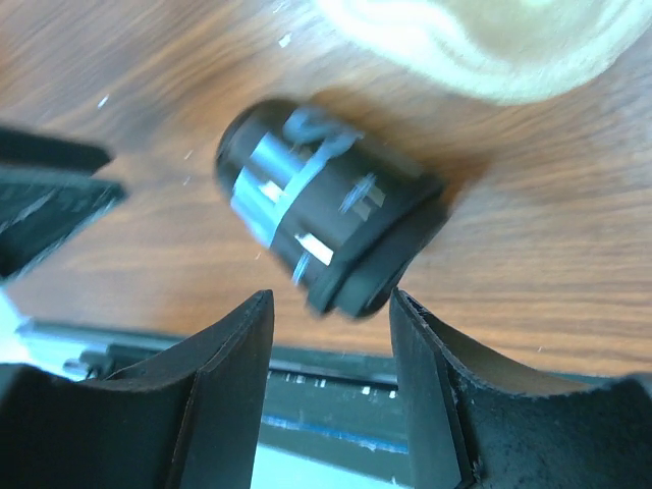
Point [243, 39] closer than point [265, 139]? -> No.
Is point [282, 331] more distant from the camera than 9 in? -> Yes.
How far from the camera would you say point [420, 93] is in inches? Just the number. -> 7.8
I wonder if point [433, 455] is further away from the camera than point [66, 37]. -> No.
